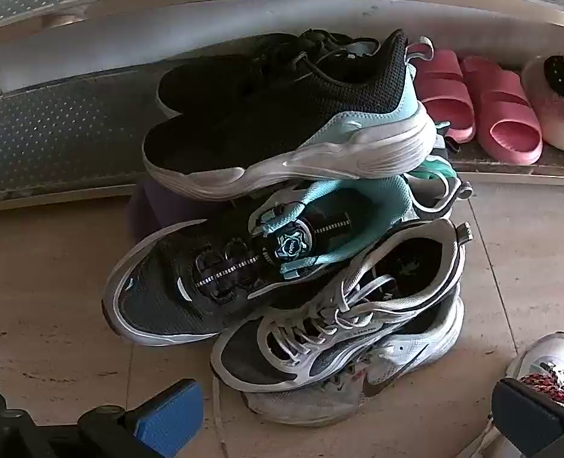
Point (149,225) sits 54.5 cm from the camera.
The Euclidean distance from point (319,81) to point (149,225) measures 31.2 cm.
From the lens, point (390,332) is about 40.5 cm away.
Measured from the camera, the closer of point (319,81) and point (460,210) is point (319,81).
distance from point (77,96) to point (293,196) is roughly 60.0 cm
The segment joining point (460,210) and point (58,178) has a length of 59.2 cm.
